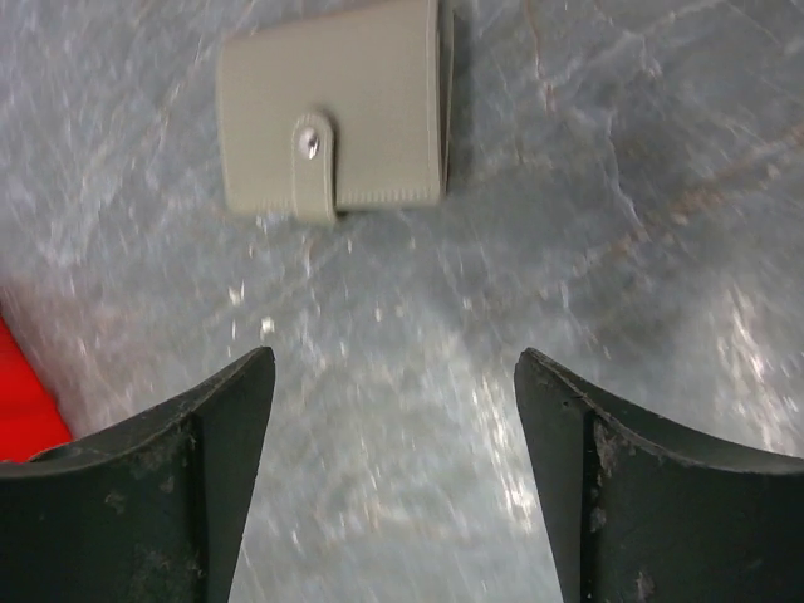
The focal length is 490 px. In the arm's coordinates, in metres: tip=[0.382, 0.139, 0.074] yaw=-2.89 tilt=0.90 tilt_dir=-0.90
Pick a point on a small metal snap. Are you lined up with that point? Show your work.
Small metal snap: at (308, 138)
Spot straight below the gripper: (458, 335)
Gap right in the picture ~ -0.052 m
Gap up in the picture ~ 0.078 m
Picture right, in the arm's axes = (cos(yaw), sin(yaw)) = (cos(-2.89), sin(-2.89)) = (-0.969, -0.249)
Picture up, in the arm's axes = (-sin(yaw), cos(yaw)) = (0.249, -0.969)
Move = gap right * picture right + gap up * picture up = -0.052 * (-0.969, -0.249) + 0.078 * (0.249, -0.969) = (0.070, -0.063) m
New position = tip + move = (0.382, 0.139) + (0.070, -0.063) = (0.452, 0.076) m
Length of the move = sqrt(0.070**2 + (-0.063)**2) = 0.094 m
Lined up (within 0.02 m)? 0.094 >= 0.02, so no
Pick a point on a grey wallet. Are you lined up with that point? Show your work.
Grey wallet: at (333, 101)
Spot straight below the gripper: (458, 335)
Gap right in the picture ~ -0.041 m
Gap up in the picture ~ 0.092 m
Picture right, in the arm's axes = (cos(yaw), sin(yaw)) = (cos(-2.89), sin(-2.89)) = (-0.969, -0.249)
Picture up, in the arm's axes = (-sin(yaw), cos(yaw)) = (0.249, -0.969)
Move = gap right * picture right + gap up * picture up = -0.041 * (-0.969, -0.249) + 0.092 * (0.249, -0.969) = (0.063, -0.079) m
New position = tip + move = (0.382, 0.139) + (0.063, -0.079) = (0.445, 0.060) m
Length of the move = sqrt(0.063**2 + (-0.079)**2) = 0.101 m
Lined up (within 0.02 m)? 0.101 >= 0.02, so no
